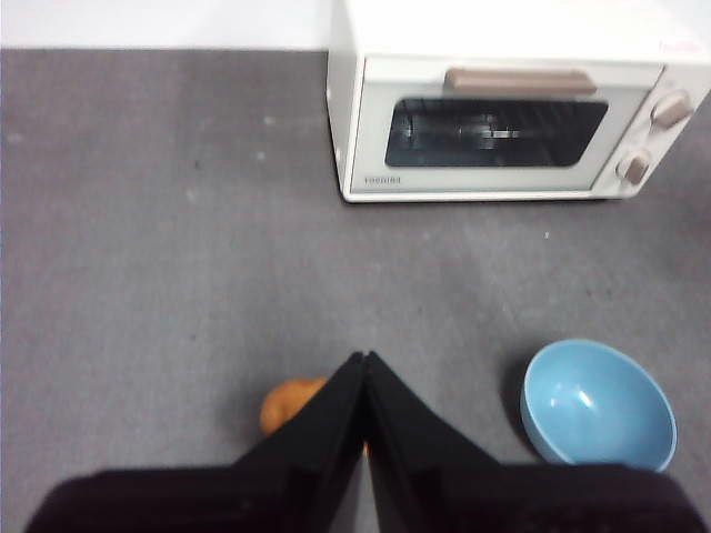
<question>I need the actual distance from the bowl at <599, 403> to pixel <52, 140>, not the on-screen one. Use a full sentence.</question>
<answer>Measured in 3D, the distance from the bowl at <599, 403> to pixel <52, 140> is 25.8 inches.</answer>
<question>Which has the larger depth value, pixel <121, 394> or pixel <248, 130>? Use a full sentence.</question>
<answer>Comparing pixel <121, 394> with pixel <248, 130>, the object at greater depth is pixel <248, 130>.</answer>
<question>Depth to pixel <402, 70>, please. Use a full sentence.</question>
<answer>Pixel <402, 70> lies at roughly 17.4 inches from the camera.</answer>
